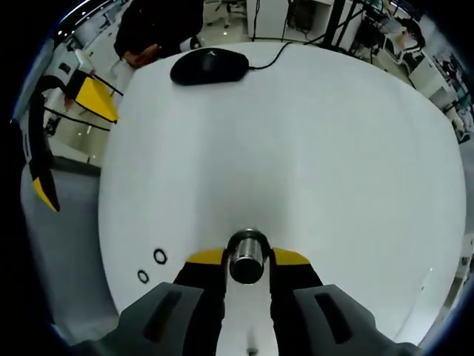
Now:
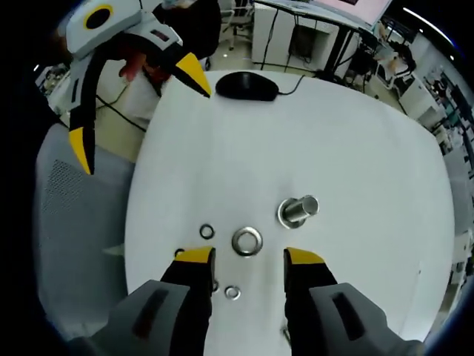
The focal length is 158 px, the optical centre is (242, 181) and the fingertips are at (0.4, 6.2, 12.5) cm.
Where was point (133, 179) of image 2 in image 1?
[99, 191]
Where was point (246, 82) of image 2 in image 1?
[208, 62]
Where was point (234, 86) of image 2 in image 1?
[193, 69]
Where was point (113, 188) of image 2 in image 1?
[82, 205]
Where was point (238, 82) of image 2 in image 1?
[199, 63]
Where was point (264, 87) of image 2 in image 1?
[232, 64]
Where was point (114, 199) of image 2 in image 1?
[84, 215]
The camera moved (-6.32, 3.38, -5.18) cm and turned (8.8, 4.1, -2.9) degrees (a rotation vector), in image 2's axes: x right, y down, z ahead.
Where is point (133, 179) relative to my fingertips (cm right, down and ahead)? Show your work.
Same point in image 1: (99, 191)
Lens distortion: too large to triangulate
Estimated depth ≈ 20.2 cm
Right of the camera ≈ -16.8 cm
Down from the camera ≈ -0.4 cm
From the fingertips = (right, down, depth) − fingertips = (-16.8, -0.4, 20.2) − (0.4, 6.2, 12.5) = (-17.2, -6.6, 7.7) cm
Between the fingers? no
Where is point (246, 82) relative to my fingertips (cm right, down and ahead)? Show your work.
Same point in image 1: (208, 62)
Lens distortion: too large to triangulate
Estimated depth ≈ 23.0 cm
Right of the camera ≈ 0.7 cm
Down from the camera ≈ -16.8 cm
From the fingertips = (right, down, depth) − fingertips = (0.7, -16.8, 23.0) − (0.4, 6.2, 12.5) = (0.3, -23.0, 10.5) cm
Between the fingers? no
